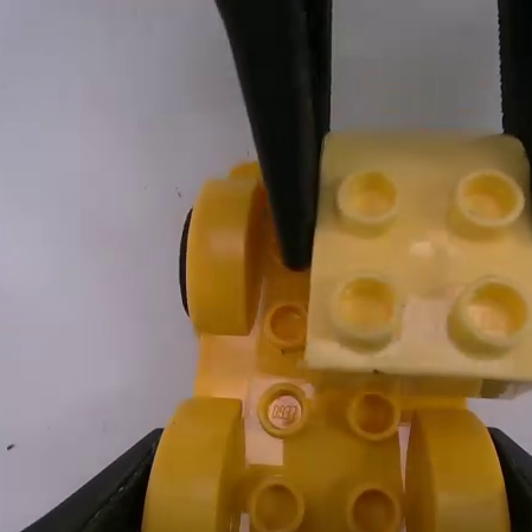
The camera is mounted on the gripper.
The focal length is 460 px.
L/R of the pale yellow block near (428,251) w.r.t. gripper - Right.
